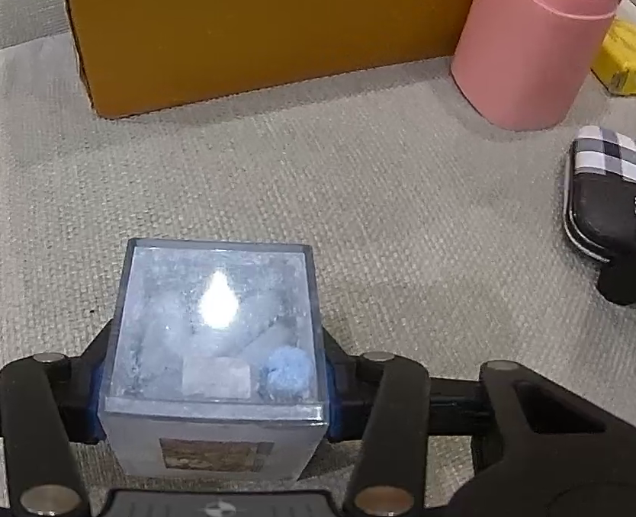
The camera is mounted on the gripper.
Question: Where in the image can you see the plaid case?
Answer: column 629, row 186

